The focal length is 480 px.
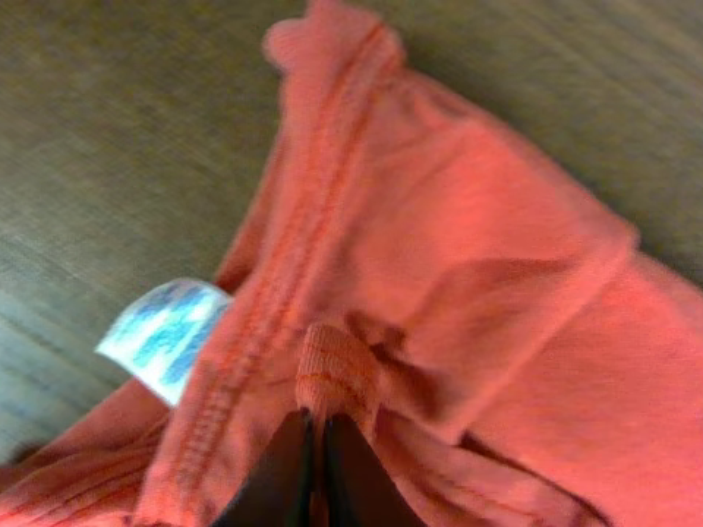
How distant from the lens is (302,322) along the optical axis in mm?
107

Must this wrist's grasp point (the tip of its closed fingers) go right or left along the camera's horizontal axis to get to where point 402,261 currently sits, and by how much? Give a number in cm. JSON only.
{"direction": "right", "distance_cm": 1.8}

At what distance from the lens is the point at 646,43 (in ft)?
0.449

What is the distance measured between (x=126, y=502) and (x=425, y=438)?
2.86 inches

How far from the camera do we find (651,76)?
0.449 feet

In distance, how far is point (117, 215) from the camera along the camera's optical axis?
5.04 inches

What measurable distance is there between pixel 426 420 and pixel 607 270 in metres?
0.050

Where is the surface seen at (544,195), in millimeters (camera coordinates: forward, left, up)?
(93, -37, 13)

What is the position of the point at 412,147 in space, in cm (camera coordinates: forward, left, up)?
(9.3, -1.2, 2.3)

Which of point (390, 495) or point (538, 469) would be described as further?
point (538, 469)

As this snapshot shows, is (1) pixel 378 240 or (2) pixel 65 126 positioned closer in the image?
(1) pixel 378 240

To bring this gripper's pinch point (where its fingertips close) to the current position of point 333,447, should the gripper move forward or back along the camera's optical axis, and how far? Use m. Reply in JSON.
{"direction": "back", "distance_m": 0.019}

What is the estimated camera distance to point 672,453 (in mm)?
108

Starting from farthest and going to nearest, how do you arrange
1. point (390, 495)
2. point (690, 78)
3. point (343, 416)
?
point (690, 78), point (343, 416), point (390, 495)

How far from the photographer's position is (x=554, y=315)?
3.80 inches

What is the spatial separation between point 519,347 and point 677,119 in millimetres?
89

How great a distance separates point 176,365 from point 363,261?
0.059m

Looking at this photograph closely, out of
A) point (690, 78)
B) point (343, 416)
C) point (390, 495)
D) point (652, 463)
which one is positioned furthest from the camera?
point (690, 78)

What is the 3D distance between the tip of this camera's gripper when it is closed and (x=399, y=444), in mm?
32

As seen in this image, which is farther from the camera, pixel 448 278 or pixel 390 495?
pixel 448 278

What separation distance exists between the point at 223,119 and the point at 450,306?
0.261 feet

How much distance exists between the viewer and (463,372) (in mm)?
104

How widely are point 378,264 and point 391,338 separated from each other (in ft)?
0.061

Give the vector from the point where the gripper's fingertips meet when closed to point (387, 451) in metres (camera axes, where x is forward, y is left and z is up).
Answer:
(0.023, -0.016, -0.012)

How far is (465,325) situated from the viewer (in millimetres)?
103

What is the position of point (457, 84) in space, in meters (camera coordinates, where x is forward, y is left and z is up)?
(0.134, -0.029, 0.050)

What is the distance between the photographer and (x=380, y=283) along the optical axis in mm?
105
